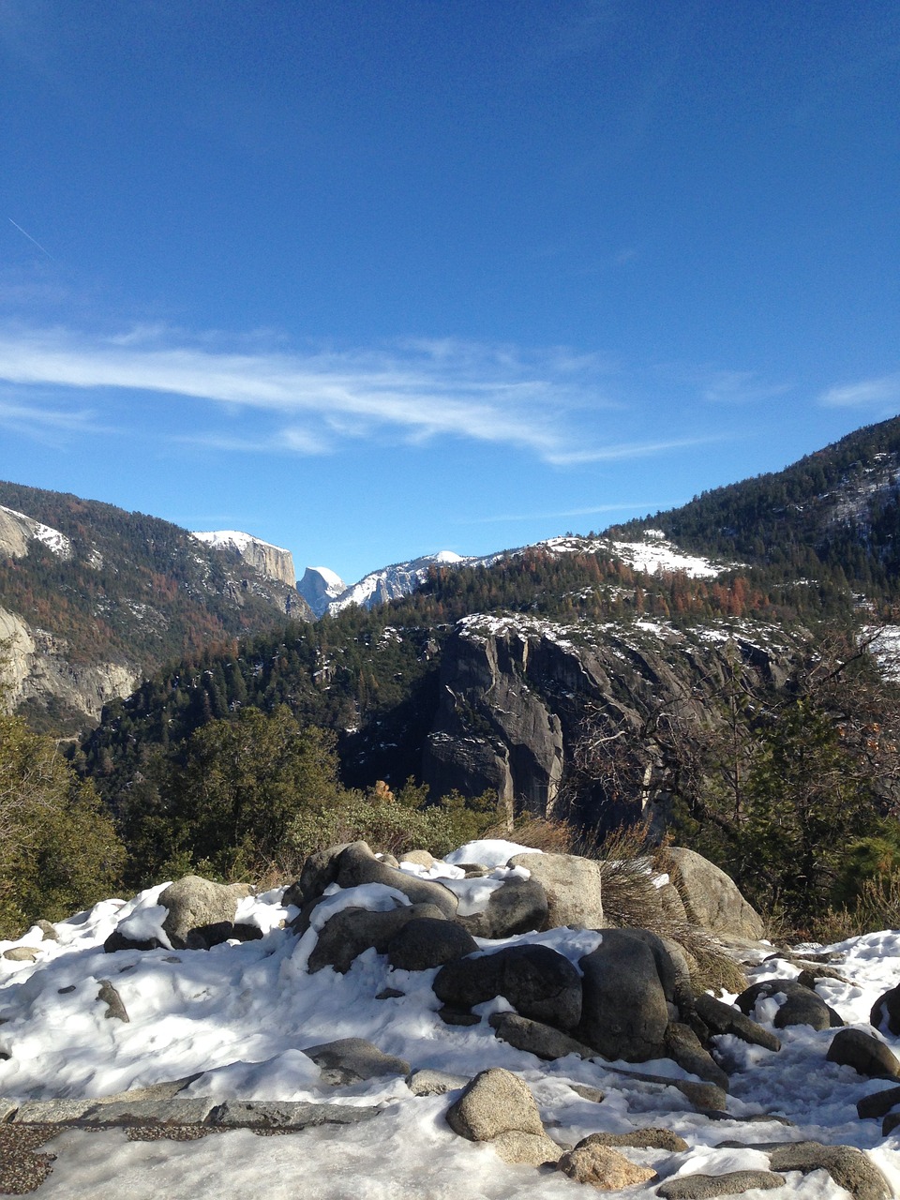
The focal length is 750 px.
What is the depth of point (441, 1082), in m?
4.750
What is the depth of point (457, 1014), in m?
5.918
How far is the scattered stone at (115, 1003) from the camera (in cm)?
660.9
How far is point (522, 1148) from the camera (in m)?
3.896
